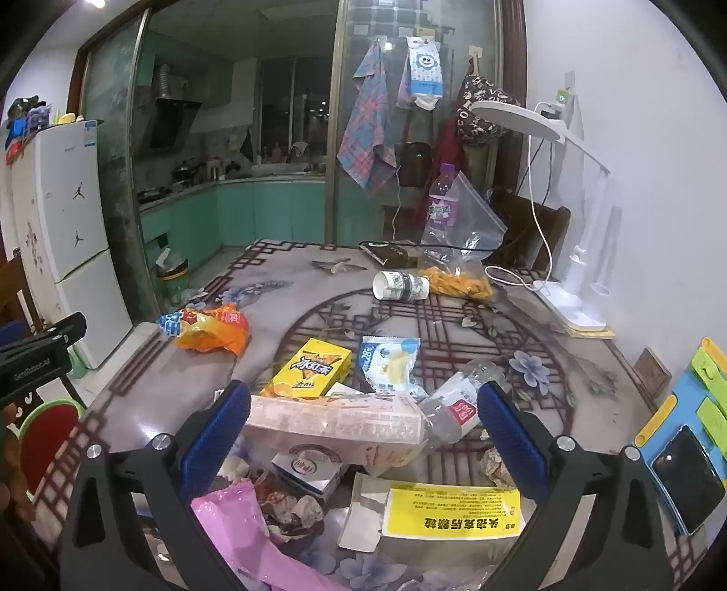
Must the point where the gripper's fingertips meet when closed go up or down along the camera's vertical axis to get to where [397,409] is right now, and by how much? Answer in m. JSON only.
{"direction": "down", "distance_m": 0.043}

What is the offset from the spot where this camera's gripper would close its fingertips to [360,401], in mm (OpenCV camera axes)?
(-4, 39, 84)

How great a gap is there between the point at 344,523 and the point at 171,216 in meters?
2.383

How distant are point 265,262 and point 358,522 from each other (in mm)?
573

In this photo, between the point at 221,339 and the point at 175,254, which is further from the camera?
the point at 175,254

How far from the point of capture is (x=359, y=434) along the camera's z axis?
186 mm

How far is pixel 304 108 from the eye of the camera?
8.197 ft

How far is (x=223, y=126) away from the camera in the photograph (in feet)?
8.136

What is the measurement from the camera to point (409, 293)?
49.7cm

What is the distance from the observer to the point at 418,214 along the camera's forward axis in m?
1.067

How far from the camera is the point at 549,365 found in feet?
1.214

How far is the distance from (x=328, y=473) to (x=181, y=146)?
3.227m

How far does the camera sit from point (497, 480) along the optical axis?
20.9 centimetres

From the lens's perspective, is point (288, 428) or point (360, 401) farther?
point (360, 401)

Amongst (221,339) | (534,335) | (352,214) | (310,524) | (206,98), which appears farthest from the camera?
(206,98)

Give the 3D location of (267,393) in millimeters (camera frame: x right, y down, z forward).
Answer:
(-96, 87, 257)

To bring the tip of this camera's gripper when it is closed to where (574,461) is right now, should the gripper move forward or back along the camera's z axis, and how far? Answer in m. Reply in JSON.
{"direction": "back", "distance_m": 0.079}

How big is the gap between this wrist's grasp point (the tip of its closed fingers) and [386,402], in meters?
0.095

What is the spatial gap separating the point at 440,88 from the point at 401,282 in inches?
33.30

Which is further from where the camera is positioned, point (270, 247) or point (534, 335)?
point (270, 247)

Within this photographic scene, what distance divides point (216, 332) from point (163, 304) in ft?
5.833

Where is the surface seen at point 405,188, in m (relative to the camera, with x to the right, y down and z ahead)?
(0.172, -0.491, 1.081)

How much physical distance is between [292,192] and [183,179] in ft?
3.738

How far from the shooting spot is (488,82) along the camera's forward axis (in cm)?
71.4

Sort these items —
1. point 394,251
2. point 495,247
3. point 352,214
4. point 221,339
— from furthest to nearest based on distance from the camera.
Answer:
point 352,214 → point 394,251 → point 495,247 → point 221,339

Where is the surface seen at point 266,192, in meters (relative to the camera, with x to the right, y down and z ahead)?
(-0.947, -1.109, 2.450)

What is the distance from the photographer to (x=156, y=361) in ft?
1.049
